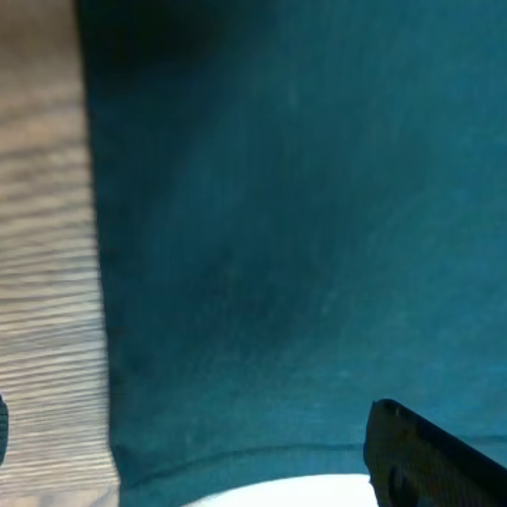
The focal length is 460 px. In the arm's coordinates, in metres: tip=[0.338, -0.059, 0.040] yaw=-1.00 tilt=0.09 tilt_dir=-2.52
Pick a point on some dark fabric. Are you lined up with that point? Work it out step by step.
Dark fabric: at (366, 154)
Spot straight below the gripper: (185, 287)
Offset right in the image ~ 0.044 m
Offset up in the image ~ 0.042 m
Image right, in the arm's axes = (cos(yaw), sin(yaw)) = (cos(-1.00), sin(-1.00)) = (0.540, -0.841)
Image up, in the arm's axes = (-sin(yaw), cos(yaw)) = (0.841, 0.540)
Move = offset right * image right + offset up * image up = 0.044 * (0.540, -0.841) + 0.042 * (0.841, 0.540) = (0.059, -0.014) m
New position = tip + move = (0.338, -0.059) + (0.059, -0.014) = (0.397, -0.073) m
Distance to move = sqrt(0.059**2 + (-0.014)**2) = 0.061 m
Lined up (within 0.02 m)? 0.061 >= 0.02, so no
